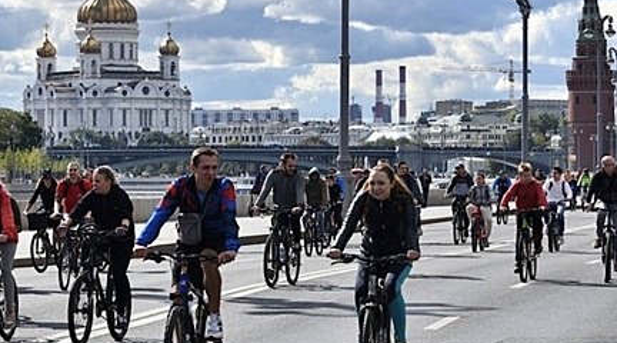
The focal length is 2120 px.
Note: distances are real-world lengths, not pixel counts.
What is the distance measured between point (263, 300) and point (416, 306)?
6.69 feet

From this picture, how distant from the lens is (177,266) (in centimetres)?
1466

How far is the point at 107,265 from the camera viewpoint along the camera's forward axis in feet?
62.0

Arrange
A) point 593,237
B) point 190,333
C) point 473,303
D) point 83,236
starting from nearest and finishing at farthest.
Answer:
1. point 190,333
2. point 83,236
3. point 473,303
4. point 593,237

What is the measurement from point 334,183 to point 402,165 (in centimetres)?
687

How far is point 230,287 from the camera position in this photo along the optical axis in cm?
2695

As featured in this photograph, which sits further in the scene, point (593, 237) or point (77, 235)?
point (593, 237)

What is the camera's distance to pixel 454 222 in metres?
43.5

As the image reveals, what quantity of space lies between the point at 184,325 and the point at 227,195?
1278mm

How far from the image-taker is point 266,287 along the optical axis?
1054 inches

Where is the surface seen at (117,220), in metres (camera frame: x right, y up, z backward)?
(-1.70, -0.44, -18.92)

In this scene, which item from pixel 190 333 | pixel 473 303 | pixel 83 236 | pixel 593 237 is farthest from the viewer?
pixel 593 237

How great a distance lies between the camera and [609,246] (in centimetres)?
2806

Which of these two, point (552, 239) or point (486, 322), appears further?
point (552, 239)

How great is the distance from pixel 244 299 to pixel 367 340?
1085 cm

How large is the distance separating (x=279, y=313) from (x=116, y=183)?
148 inches

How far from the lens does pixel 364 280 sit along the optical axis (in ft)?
47.9

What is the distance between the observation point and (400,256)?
1461cm

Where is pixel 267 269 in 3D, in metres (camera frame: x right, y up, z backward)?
(-0.51, -1.23, -26.77)

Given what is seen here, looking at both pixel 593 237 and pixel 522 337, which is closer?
pixel 522 337

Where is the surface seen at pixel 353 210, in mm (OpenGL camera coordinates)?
(315, -275, -14861)

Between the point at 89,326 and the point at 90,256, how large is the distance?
618mm

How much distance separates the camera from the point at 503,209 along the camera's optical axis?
1153 inches
